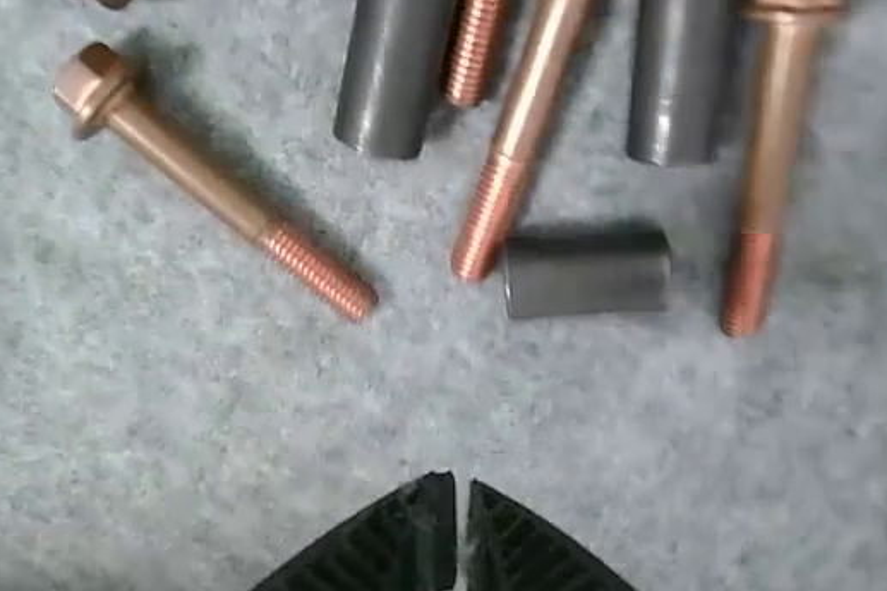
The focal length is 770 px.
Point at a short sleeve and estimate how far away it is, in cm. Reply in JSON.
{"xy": [589, 272], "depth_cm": 16.2}
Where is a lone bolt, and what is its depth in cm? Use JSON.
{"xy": [205, 172], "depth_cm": 15.9}
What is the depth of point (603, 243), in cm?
16.2
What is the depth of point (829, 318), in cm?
17.9
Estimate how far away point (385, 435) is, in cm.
19.9
